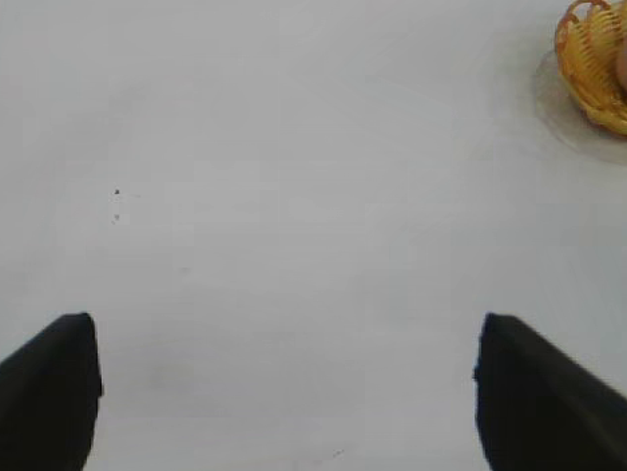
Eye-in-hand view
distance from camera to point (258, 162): 44 cm
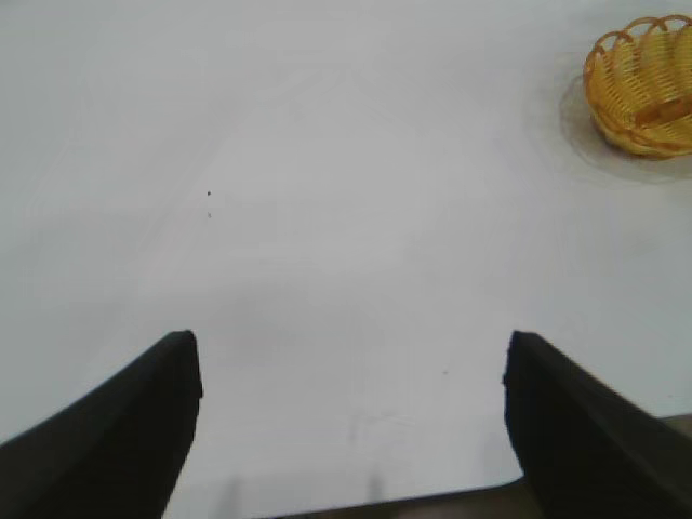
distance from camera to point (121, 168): 43 cm
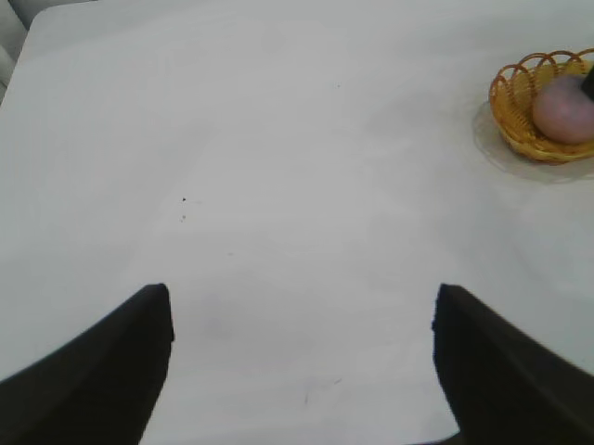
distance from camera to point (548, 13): 57 cm
